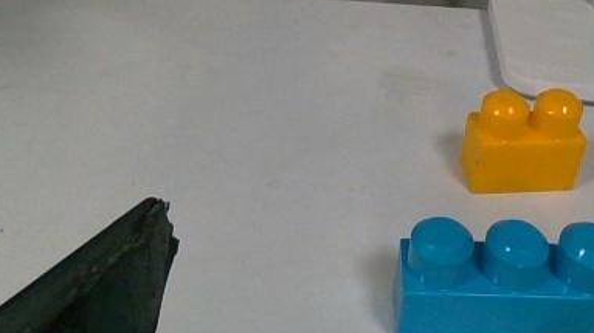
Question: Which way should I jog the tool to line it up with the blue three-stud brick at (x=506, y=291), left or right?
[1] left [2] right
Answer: [2] right

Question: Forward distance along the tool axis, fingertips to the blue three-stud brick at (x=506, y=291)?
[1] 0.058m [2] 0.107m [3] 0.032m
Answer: [2] 0.107m

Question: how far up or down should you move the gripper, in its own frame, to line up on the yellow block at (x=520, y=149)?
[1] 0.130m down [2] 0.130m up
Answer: [1] 0.130m down

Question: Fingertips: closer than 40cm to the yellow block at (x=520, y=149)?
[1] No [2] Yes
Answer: [2] Yes

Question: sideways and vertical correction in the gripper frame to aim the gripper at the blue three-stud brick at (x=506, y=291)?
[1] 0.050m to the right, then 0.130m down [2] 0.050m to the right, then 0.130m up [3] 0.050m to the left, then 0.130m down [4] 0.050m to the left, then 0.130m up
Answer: [1] 0.050m to the right, then 0.130m down

